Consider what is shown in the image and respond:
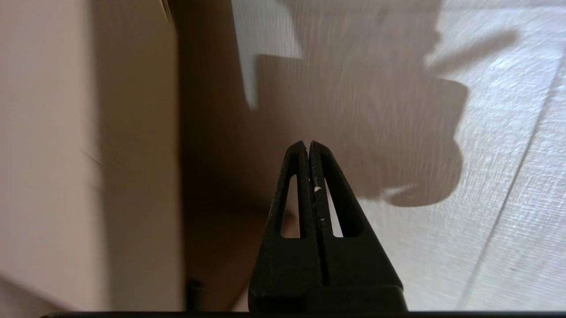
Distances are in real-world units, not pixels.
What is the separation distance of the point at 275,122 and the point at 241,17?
0.222 ft

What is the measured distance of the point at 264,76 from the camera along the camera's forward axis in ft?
0.60

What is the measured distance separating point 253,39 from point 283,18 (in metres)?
0.02

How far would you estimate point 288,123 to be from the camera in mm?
190

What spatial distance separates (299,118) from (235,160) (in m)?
0.07

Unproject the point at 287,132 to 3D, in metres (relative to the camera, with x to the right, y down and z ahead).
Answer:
(0.003, -0.019, 0.194)

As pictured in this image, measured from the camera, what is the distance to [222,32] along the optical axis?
0.18 metres

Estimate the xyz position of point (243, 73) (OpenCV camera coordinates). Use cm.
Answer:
(-2.6, -5.7, 18.7)

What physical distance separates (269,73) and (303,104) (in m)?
0.03

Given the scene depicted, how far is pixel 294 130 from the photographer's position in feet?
0.63

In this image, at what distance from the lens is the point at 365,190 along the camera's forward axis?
0.19 metres

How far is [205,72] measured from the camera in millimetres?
199

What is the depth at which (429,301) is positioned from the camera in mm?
211

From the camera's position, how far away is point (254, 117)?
0.20m

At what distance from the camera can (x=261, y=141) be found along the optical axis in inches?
8.09

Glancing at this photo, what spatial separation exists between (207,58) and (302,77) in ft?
0.23

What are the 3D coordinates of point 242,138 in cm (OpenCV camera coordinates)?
(-3.0, -1.6, 21.1)
